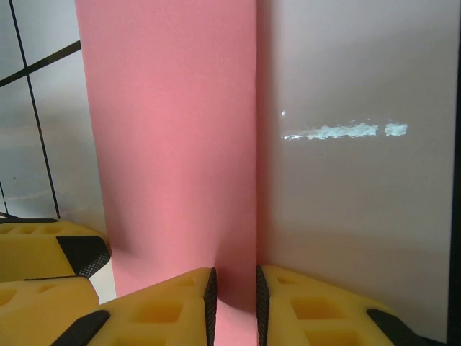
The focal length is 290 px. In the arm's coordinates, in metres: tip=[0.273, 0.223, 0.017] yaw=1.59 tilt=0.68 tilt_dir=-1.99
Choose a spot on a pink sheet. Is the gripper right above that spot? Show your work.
Pink sheet: at (170, 64)
Spot straight below the gripper: (243, 276)
Gap right in the picture ≈ -0.028 m
Gap up in the picture ≈ 0.071 m
Picture right, in the arm's axes = (cos(yaw), sin(yaw)) = (cos(1.59), sin(1.59)) = (-0.019, 1.000)
Picture up, in the arm's axes = (-sin(yaw), cos(yaw)) = (-1.000, -0.019)
Move = gap right · picture right + gap up · picture up = -0.028 · (-0.019, 1.000) + 0.071 · (-1.000, -0.019) = (-0.070, -0.029) m
New position = tip + move = (0.273, 0.223) + (-0.070, -0.029) = (0.203, 0.194) m
Length of the move = √((-0.070)² + (-0.029)²) = 0.076 m
Lined up (within 0.02 m)? 0.076 ≥ 0.02, so no
